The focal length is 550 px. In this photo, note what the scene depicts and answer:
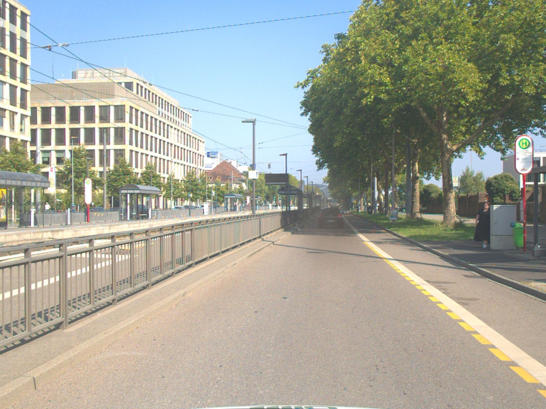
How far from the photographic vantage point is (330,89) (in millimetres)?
29503

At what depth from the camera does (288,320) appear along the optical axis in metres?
7.49

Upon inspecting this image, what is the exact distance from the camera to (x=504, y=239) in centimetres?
1883

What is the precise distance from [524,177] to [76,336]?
50.8 feet

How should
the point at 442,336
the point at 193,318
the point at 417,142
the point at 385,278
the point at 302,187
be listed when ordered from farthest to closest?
the point at 302,187, the point at 417,142, the point at 385,278, the point at 193,318, the point at 442,336

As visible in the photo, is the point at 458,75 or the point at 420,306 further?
the point at 458,75

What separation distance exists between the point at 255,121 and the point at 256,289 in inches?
506

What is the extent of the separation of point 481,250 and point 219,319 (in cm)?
1361

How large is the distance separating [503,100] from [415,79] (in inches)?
423

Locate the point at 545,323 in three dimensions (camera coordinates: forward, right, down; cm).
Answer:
(772, 378, 158)

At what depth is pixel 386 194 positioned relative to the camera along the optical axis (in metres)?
68.2

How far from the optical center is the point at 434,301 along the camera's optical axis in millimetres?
9317

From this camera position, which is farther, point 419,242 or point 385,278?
point 419,242

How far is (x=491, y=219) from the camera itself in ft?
64.5

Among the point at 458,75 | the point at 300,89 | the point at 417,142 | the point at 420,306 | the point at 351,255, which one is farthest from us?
the point at 417,142

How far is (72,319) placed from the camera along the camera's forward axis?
20.8 ft

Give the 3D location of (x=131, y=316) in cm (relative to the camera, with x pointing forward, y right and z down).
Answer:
(690, -177, 134)

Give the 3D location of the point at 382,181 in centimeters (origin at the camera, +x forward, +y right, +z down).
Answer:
(7518, 1481, -300)

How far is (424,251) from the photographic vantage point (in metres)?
20.1

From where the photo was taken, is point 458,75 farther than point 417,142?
No

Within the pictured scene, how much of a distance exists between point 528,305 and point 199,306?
537 cm

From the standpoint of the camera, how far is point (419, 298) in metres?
9.60

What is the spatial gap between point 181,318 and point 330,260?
354 inches
